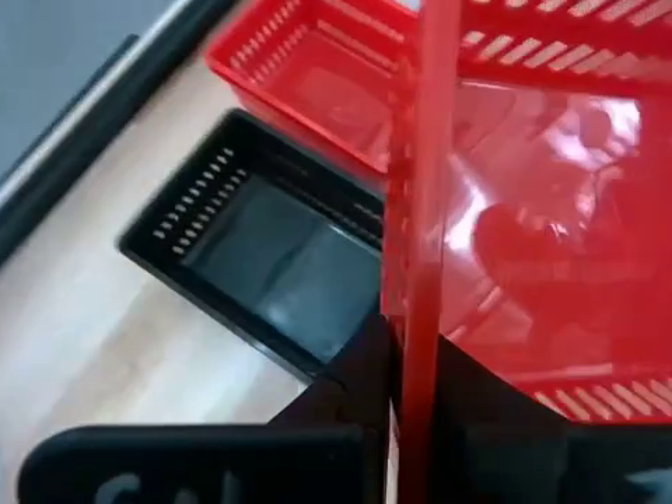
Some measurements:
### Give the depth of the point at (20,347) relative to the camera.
315 mm.

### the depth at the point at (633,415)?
157 mm.

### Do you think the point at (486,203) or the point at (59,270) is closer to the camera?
The point at (486,203).

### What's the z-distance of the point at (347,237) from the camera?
322 mm.

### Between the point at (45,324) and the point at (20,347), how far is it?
22 mm.

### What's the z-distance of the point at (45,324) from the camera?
320 mm.

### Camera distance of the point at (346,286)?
315 mm.

